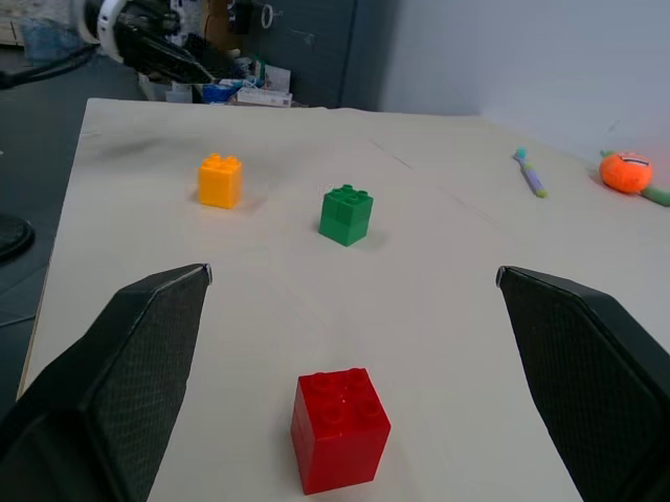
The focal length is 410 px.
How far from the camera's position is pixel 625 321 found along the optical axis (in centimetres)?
6.7

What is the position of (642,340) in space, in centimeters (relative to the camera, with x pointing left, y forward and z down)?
(-4.8, 6.4, 1.4)

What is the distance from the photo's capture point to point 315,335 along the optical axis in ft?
0.810

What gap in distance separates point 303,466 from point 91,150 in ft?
1.331

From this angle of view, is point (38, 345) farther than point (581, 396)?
Yes

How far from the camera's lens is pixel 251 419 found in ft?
0.631

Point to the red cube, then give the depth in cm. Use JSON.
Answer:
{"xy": [339, 427], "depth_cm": 15.5}

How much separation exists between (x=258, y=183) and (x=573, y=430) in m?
0.383

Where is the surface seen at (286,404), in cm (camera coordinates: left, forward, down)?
(2.2, 20.2, 7.7)

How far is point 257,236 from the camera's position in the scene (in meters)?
0.338

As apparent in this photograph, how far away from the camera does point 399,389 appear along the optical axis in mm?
218

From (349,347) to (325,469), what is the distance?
8.7 centimetres

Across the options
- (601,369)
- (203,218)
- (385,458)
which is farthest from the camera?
(203,218)

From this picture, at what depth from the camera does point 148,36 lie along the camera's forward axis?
14.00 inches

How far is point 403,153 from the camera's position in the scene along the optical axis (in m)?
0.601

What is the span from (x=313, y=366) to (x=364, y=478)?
6.6 centimetres

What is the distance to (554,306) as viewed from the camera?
7.8 cm

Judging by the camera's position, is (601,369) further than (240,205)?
No
